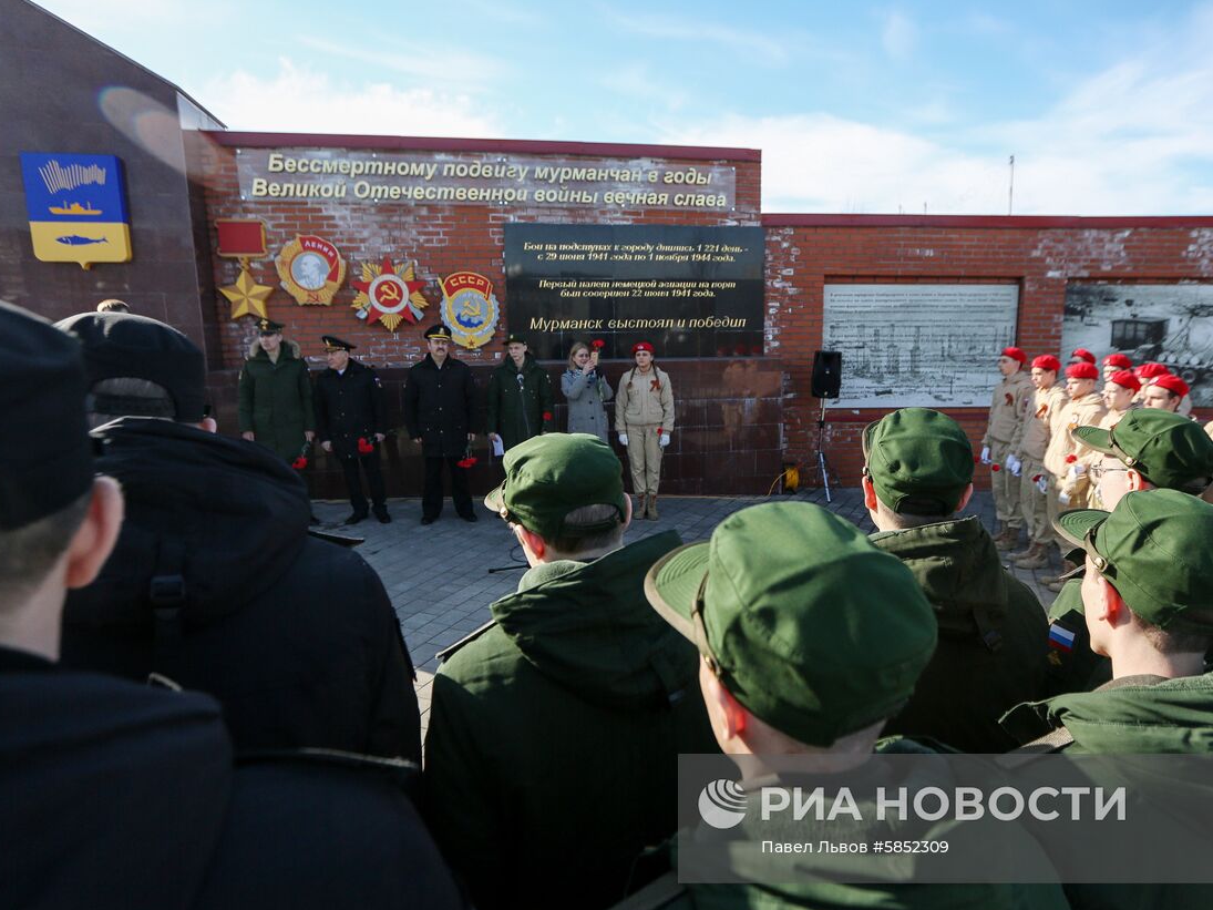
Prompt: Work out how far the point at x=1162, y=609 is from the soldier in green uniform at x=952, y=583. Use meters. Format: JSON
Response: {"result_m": 0.39}

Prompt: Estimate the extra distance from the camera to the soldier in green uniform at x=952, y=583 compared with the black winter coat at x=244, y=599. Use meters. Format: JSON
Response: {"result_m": 0.45}

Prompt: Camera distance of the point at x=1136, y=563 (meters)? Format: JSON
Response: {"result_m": 1.56}

